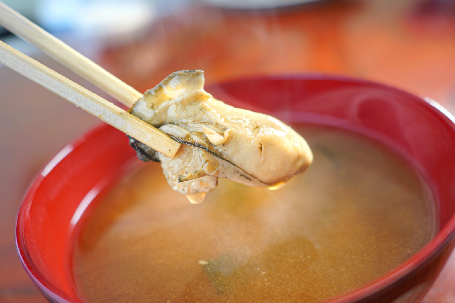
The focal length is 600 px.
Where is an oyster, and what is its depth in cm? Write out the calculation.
Position in the image: (216, 138)
Edges: (131, 108), (303, 169)
Size in pixels = √((303 - 131)² + (169 - 108)²) = 182 px
Actual size ≈ 5.2 cm
Depth = focal length × actual size / size in pixels = 600 × 5.2 / 182 = 17.1 cm
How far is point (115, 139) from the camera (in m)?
0.230
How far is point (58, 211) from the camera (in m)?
0.204
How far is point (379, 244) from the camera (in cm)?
17.8
